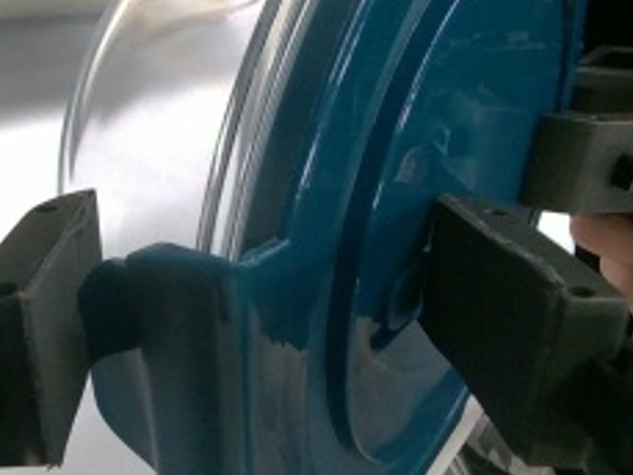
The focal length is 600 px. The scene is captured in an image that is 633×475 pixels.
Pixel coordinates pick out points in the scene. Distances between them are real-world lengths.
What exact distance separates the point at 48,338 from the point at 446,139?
0.240 ft

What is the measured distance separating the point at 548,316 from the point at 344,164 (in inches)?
1.30

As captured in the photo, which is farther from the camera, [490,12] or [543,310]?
[490,12]

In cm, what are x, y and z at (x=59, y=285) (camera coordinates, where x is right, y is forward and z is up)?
(-3.6, 8.0, -0.7)

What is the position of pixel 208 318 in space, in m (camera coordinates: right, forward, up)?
(-0.014, 0.077, -0.011)

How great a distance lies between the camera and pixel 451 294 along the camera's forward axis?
0.105 meters

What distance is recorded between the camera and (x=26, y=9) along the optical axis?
236 millimetres

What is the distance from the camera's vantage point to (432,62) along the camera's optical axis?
97 millimetres

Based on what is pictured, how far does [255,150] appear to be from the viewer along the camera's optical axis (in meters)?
0.084

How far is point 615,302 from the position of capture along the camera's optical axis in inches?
3.11

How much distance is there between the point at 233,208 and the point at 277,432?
0.111 ft

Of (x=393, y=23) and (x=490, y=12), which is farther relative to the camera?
(x=490, y=12)

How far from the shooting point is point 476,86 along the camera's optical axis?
115 millimetres

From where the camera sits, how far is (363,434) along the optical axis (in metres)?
0.120

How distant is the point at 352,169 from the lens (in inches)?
3.48

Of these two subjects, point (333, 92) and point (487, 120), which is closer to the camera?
point (333, 92)
